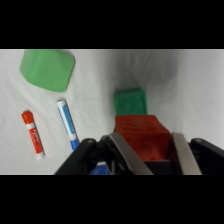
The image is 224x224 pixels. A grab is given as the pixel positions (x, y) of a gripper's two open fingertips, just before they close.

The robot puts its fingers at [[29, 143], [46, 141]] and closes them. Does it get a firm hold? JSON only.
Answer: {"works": true}

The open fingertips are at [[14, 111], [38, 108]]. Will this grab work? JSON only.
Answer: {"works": false, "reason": "slips"}

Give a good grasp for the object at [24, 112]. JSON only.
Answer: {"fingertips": [[28, 135], [42, 134]]}

